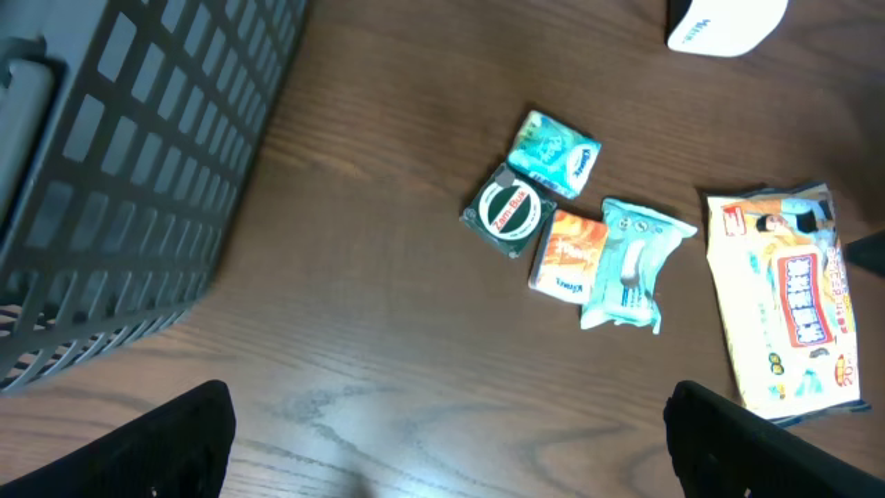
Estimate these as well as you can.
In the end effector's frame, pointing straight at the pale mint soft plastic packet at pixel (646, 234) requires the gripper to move down.
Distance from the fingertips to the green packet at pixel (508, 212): 32.0 cm.
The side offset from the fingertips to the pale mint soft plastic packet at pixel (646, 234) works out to 18.0 cm right.
